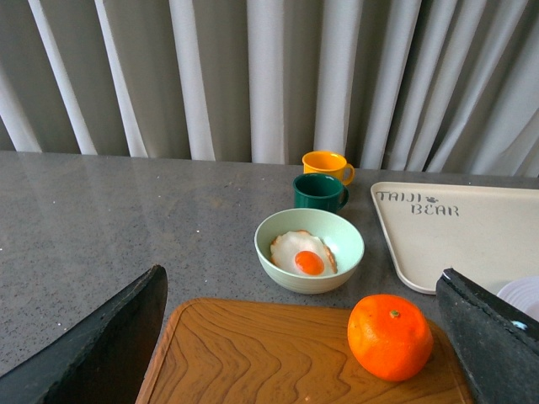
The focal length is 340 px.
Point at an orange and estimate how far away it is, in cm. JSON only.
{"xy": [389, 336], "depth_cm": 27.4}
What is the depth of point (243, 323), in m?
0.34
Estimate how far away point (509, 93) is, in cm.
57.7
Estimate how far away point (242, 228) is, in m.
0.50
